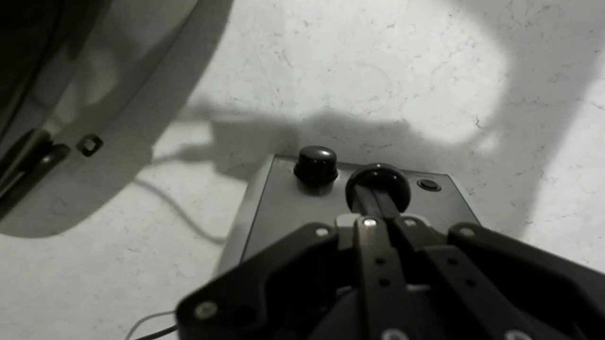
- From the camera's view, to catch the small button at (x=427, y=184) before it topples sideways into the black knob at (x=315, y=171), put the support on its left or right side?
= left
- Suppose the small button at (x=427, y=184) stays put and the black knob is blown toward it. Would the black knob drift to the right in the photo?
= yes
